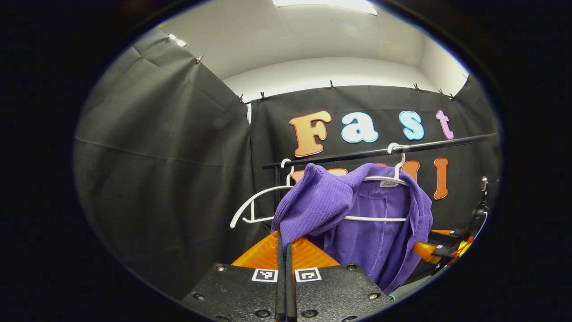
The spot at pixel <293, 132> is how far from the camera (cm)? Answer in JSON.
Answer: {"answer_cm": 88.3}
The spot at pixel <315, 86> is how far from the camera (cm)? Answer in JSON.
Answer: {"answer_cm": 94.7}
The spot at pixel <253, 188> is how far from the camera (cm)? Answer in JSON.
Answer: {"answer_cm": 86.8}
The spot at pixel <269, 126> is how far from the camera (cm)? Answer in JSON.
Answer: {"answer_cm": 95.8}
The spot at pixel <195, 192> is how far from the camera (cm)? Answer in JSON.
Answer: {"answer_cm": 46.7}
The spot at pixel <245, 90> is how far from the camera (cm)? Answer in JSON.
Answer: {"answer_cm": 175.7}
